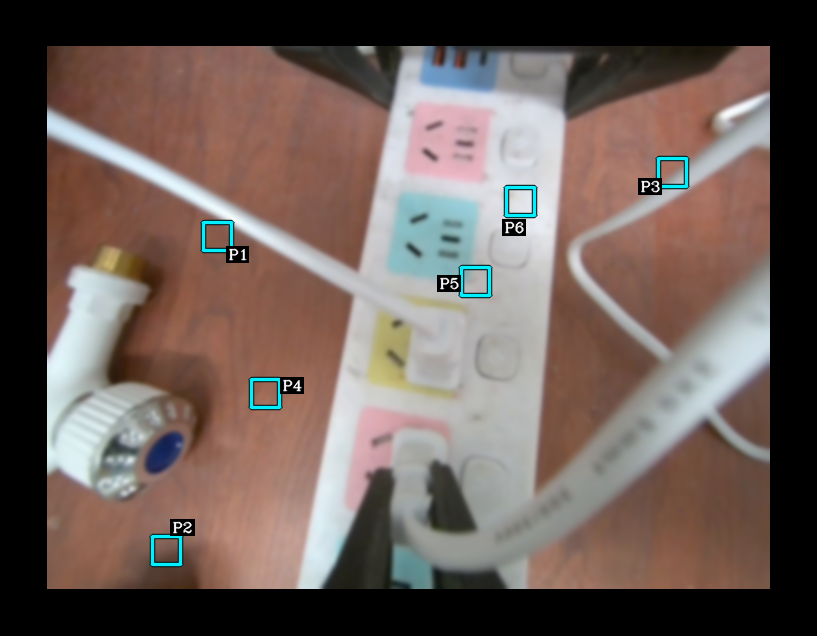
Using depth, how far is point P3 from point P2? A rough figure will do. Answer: 12 inches.
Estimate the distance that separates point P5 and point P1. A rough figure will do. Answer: 5 inches.
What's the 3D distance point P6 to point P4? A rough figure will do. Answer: 5 inches.
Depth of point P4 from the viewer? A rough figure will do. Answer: 6 inches.
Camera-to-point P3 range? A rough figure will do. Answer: 6 inches.
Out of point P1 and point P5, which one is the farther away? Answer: Point P1.
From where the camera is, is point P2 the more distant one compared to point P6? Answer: Yes.
